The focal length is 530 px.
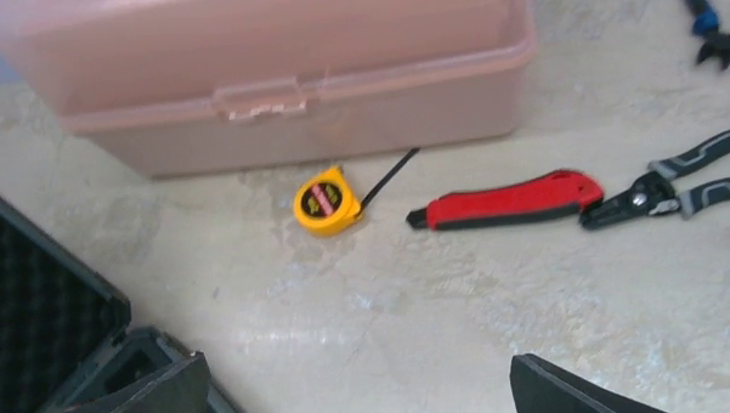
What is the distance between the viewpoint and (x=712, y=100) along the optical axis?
1.505 feet

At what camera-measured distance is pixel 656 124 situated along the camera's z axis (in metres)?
0.461

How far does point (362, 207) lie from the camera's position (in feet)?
1.603

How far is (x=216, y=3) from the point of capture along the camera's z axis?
1.233ft

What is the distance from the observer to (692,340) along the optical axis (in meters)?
0.368

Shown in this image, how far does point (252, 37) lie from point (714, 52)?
0.404m

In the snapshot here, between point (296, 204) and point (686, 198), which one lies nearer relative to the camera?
point (686, 198)

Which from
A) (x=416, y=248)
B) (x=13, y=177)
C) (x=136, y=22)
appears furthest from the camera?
(x=13, y=177)

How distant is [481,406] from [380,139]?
0.246 m

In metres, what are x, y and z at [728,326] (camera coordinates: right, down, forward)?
(0.259, 0.085, 0.367)

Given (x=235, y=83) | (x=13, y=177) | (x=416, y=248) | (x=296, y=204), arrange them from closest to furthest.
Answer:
(x=235, y=83) → (x=416, y=248) → (x=296, y=204) → (x=13, y=177)

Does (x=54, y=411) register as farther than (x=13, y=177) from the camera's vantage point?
No

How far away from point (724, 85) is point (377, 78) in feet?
1.021

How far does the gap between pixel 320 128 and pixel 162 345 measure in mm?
225

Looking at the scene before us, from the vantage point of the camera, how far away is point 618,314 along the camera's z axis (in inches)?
15.35

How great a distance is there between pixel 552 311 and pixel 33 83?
1.514 feet

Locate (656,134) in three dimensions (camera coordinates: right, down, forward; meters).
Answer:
(0.252, -0.062, 0.456)

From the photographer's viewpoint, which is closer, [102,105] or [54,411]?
[54,411]

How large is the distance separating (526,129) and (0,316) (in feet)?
1.557

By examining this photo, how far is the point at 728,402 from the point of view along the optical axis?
344mm

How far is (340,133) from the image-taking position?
18.80 inches

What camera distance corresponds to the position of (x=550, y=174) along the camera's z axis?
17.36 inches

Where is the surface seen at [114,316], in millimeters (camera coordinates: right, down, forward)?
(-208, 91, 433)
